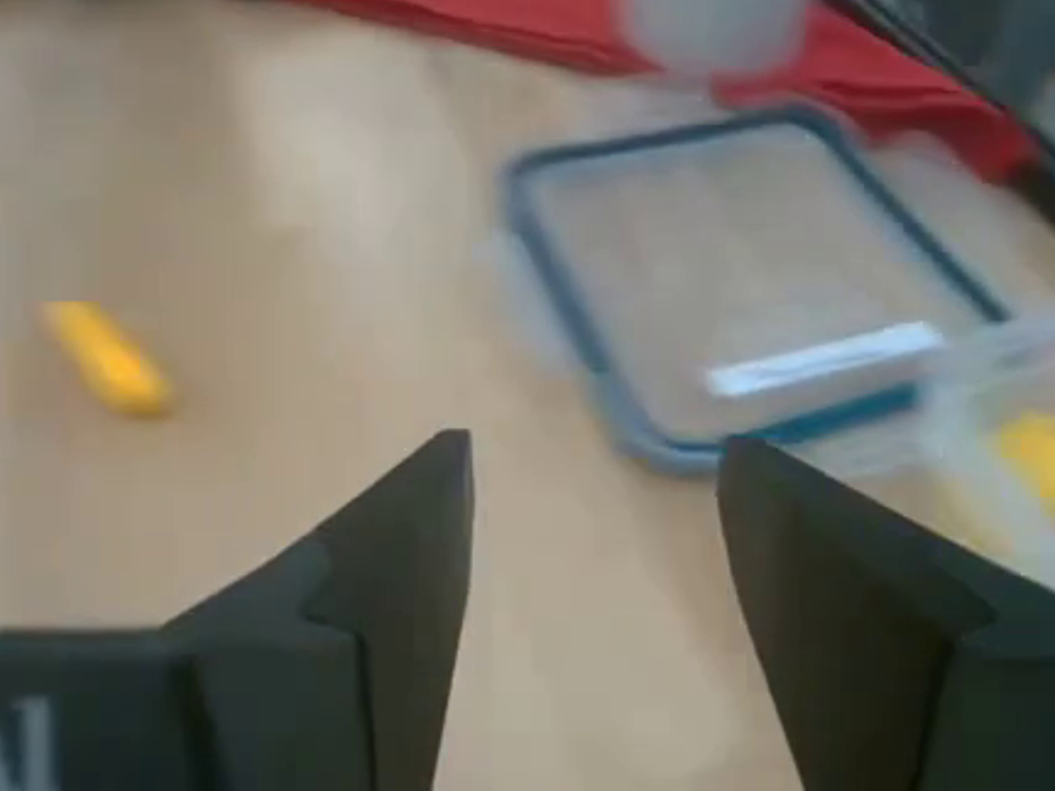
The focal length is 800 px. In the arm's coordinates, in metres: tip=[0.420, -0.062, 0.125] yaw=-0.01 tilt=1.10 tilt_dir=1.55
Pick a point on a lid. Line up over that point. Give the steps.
Lid: pixel (757, 290)
Where the gripper would land: (551, 761)
Offset right in the picture ≈ 0.082 m
Offset up in the picture ≈ 0.171 m
Picture right, in the arm's axes = (cos(yaw), sin(yaw)) = (cos(-0.01), sin(-0.01)) = (1.000, -0.010)
Picture up, in the arm's axes = (-sin(yaw), cos(yaw)) = (0.010, 1.000)
Move = offset right × picture right + offset up × picture up = 0.082 × (1.000, -0.010) + 0.171 × (0.010, 1.000) = (0.084, 0.170) m
Target = tip + move = (0.420, -0.062) + (0.084, 0.170) = (0.504, 0.108) m
Length of the move = √(0.084² + 0.170²) = 0.190 m
Lined up before the move (within 0.02 m)? 0.190 ≥ 0.02, so no
